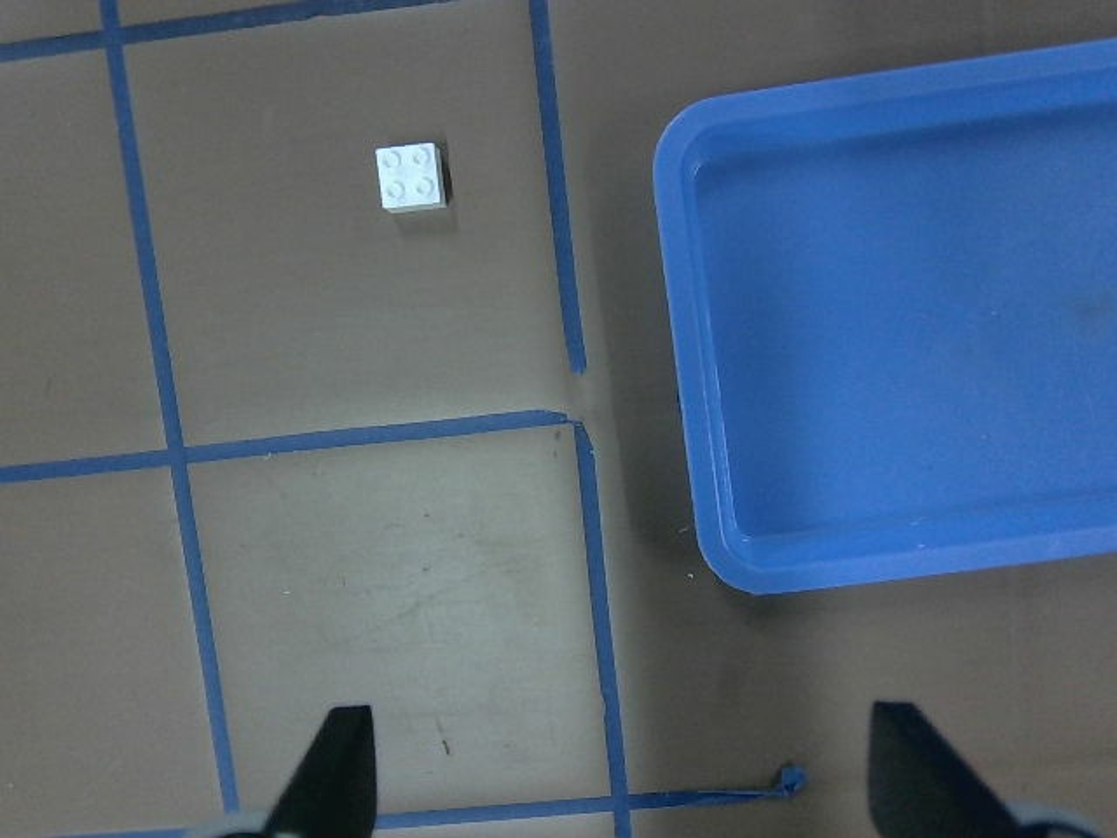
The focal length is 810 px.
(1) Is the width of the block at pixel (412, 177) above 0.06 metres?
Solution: no
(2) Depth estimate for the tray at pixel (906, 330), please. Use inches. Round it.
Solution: around 18 inches
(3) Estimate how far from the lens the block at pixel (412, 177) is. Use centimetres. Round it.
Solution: around 44 centimetres
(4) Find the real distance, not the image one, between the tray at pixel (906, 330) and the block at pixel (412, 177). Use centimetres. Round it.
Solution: around 29 centimetres
